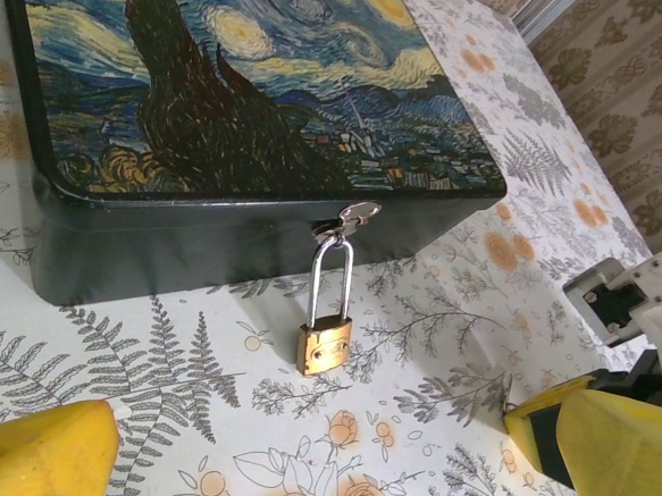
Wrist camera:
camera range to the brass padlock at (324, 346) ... 8.9 in
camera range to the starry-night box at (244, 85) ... 7.3 in
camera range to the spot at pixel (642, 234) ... 25.7 in
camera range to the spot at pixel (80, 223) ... 5.2 in
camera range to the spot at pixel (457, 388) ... 11.3 in
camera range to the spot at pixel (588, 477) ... 3.3 in
